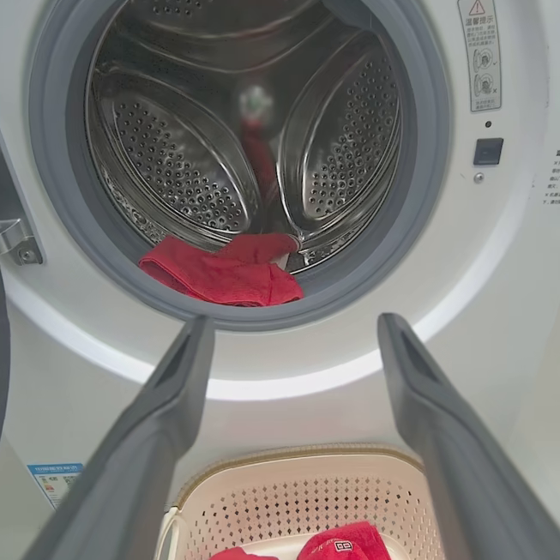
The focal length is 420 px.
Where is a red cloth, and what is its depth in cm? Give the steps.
Pixel: (231, 275)
Edges: (143, 270), (284, 270)
Span in pixels = 284 − 143 = 141 px
Actual span ≈ 12.8 cm
Distance = focal length × actual span / span in pixels = 420 × 12.8 / 141 = 38.1 cm
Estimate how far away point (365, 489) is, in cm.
46.9
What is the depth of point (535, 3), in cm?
27.0
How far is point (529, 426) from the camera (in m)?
0.701
